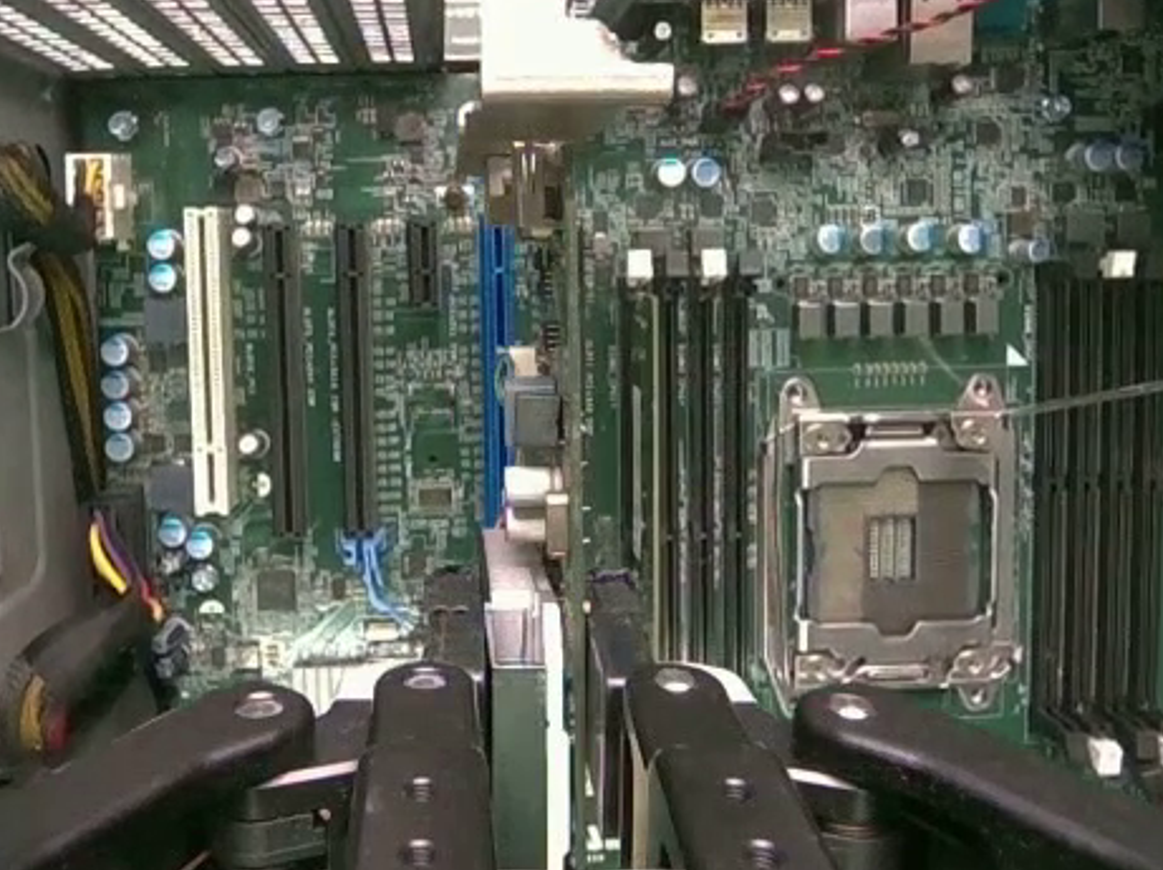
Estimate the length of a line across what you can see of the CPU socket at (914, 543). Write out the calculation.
Real size: about 7.6 cm
Endpoints: (760, 546), (1015, 542)
Apparent size = sqrt((1015 - 760)^2 + (546 - 542)^2) = 255 px
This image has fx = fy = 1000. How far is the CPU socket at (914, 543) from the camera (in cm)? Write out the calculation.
Distance from the camera = focal length * real size / apparent size = 1000 * 7.6 / 255 = 29.8 cm
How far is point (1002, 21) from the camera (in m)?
0.278
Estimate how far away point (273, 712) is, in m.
0.103
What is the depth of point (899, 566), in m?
0.289
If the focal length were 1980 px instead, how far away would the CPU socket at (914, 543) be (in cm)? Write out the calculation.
Distance from the camera = focal length * real size / apparent size = 1980 * 7.6 / 255 = 59.0 cm
